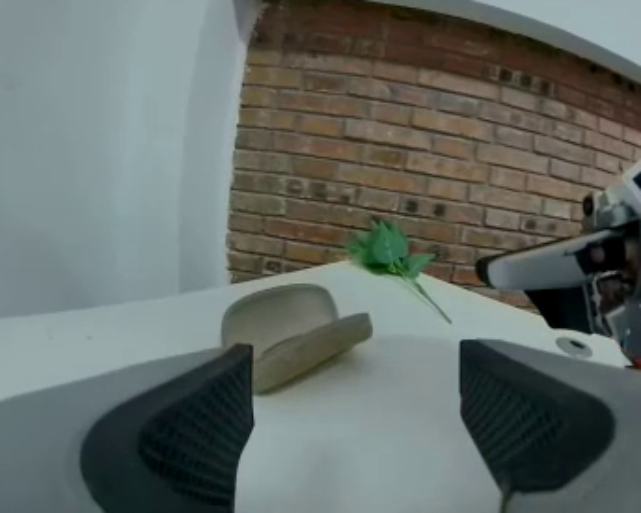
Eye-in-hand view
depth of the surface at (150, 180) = 0.58 m
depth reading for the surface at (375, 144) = 0.68 m
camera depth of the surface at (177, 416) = 0.06 m
